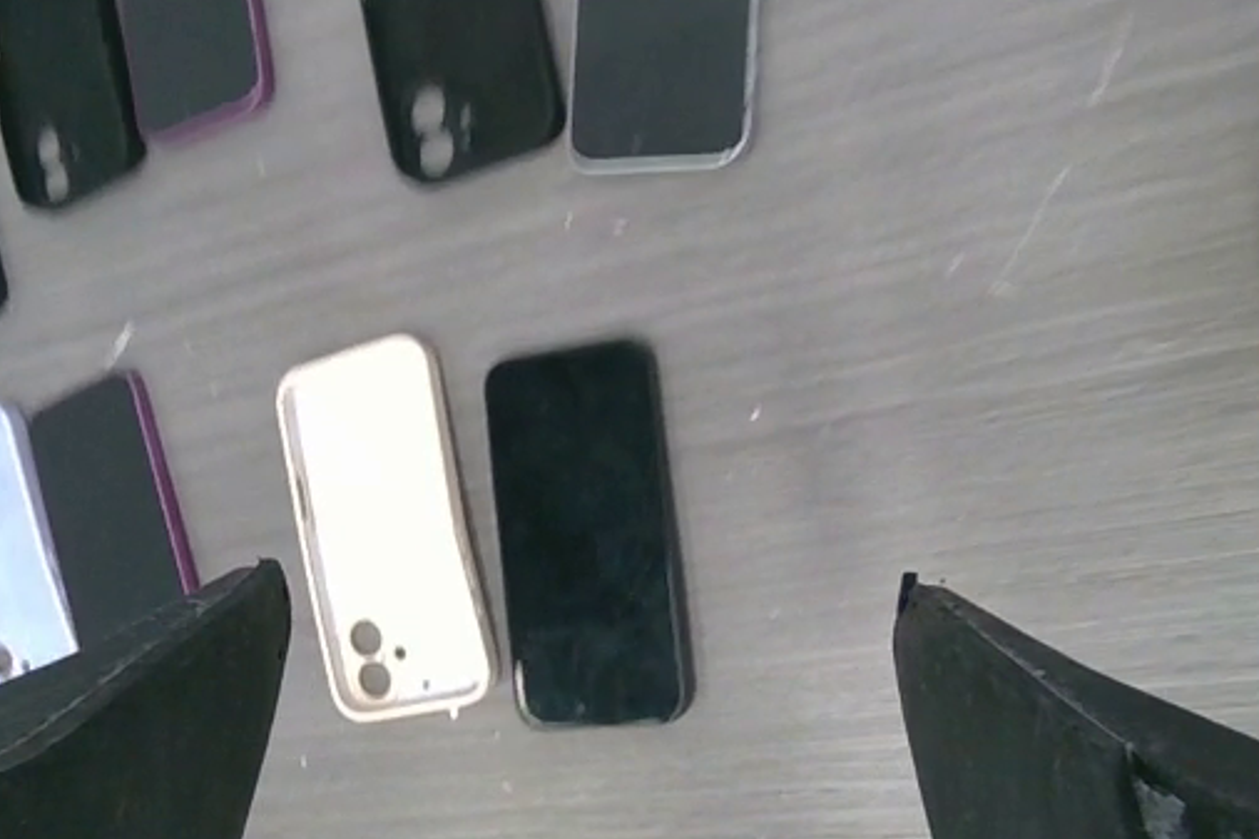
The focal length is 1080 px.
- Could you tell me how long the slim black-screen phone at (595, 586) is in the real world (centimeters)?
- Around 14.4 centimetres
